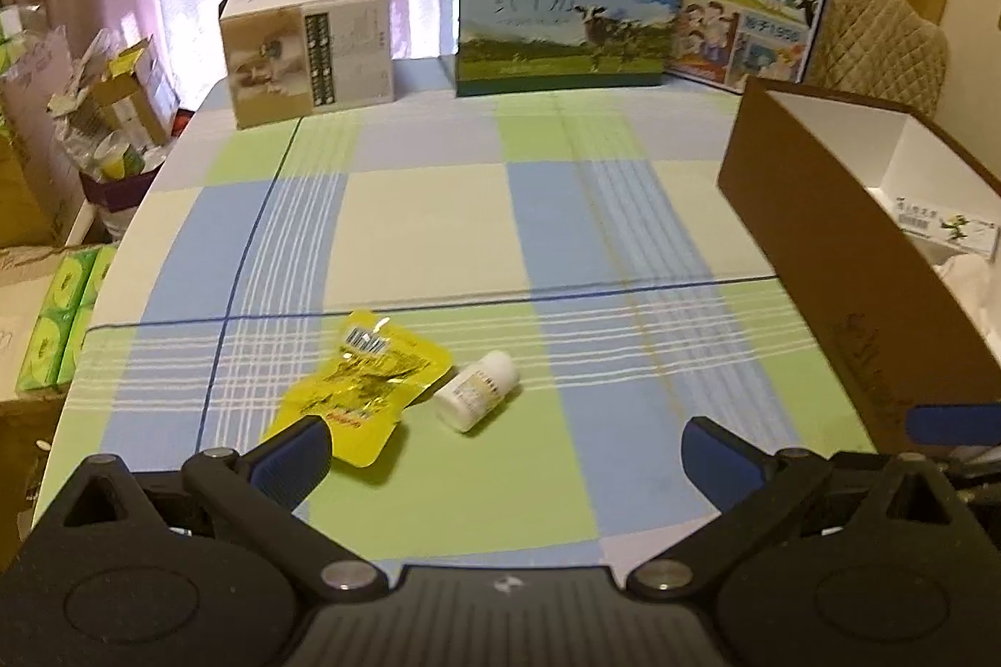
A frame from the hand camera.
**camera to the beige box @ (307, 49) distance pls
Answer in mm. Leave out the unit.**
482

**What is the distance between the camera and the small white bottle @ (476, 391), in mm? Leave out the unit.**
281

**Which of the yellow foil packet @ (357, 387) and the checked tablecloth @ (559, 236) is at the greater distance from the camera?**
checked tablecloth

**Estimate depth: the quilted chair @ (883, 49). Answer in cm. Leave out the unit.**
67.8

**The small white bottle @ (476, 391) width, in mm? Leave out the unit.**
28

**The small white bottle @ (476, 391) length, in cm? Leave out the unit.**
5.2

